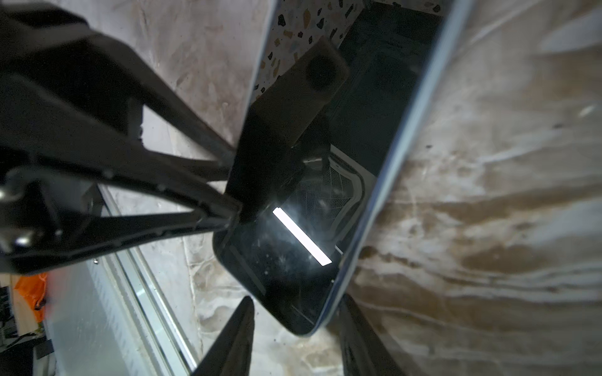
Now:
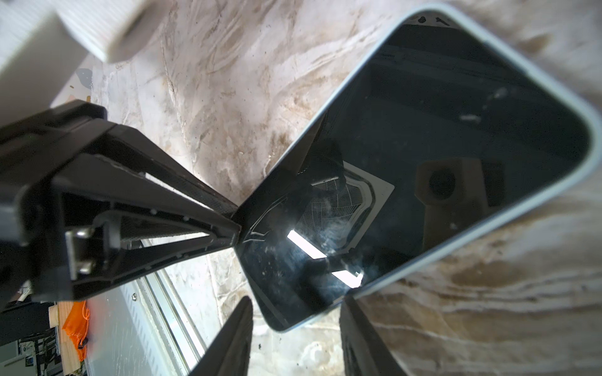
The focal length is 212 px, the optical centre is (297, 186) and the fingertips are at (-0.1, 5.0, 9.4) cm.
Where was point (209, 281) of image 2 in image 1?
[181, 248]
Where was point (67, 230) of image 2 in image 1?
out of view
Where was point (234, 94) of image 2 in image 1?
[220, 29]
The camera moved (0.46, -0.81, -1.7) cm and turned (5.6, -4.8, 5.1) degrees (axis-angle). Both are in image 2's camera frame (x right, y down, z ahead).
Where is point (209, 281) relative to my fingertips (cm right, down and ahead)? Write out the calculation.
In image 1: (181, 248)
Lens distortion: small
Corrected for the turn = (181, 248) rotated by (-5.6, 4.8, -5.1) degrees = (206, 278)
Disparity in x = 206 - 209 = -3 px, too small to triangulate
Depth ≈ 18.7 cm
Right of the camera ≈ -7.8 cm
Down from the camera ≈ 7.9 cm
From the fingertips = (right, down, depth) - fingertips = (-7.8, 7.9, 18.7) - (-0.1, 5.0, 9.4) = (-7.7, 2.9, 9.3) cm
Between the fingers? no
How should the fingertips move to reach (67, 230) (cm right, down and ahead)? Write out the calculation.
In image 1: out of view, so can't triangulate
Depth ≈ 8.4 cm
Right of the camera = (x - centre x) · depth / focal length = (67 - 297) · 8.4 / 212 = -9.1 cm
Down from the camera = (y - centre y) · depth / focal length = (230 - 186) · 8.4 / 212 = 1.7 cm
From the fingertips = (right, down, depth) - fingertips = (-9.1, 1.7, 8.4) - (-0.1, 5.0, 9.4) = (-9.0, -3.3, -1.0) cm
Between the fingers? no
